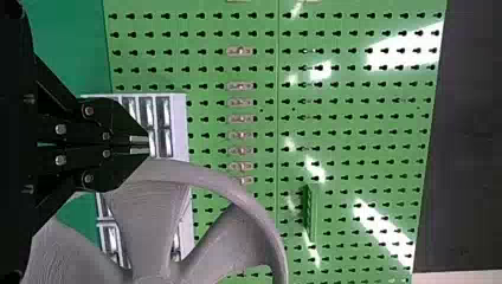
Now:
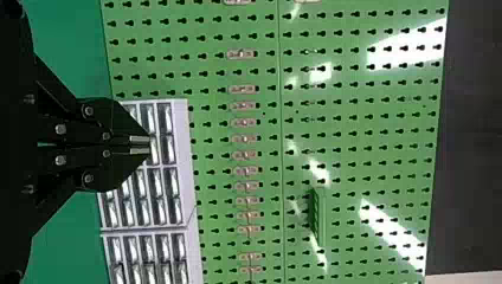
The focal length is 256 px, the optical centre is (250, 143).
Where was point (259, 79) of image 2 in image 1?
[258, 77]
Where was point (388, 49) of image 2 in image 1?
[385, 50]
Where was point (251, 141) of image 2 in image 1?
[247, 137]
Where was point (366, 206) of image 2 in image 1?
[358, 204]
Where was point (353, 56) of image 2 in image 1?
[350, 56]
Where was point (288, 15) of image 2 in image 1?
[288, 14]
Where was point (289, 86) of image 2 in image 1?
[287, 84]
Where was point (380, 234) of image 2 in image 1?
[370, 232]
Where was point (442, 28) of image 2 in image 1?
[438, 32]
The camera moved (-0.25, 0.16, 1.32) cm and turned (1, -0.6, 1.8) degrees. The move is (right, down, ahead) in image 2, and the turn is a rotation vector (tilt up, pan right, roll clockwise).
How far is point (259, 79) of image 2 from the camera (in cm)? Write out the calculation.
Match in image 1: (258, 77)
Lens distortion: small
With the camera's turn undone = (258, 77) rotated by (-1, 0.6, -1.8) degrees = (259, 81)
Parallax in y = 81 − 79 = 2 px, too small to triangulate
Depth ≈ 75.4 cm
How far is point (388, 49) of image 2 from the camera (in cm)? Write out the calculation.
Match in image 1: (385, 50)
Lens distortion: small
With the camera's turn undone = (385, 50) rotated by (-1, 0.6, -1.8) degrees = (385, 50)
Parallax in x = 385 − 388 = -3 px, too small to triangulate
Depth ≈ 76.2 cm
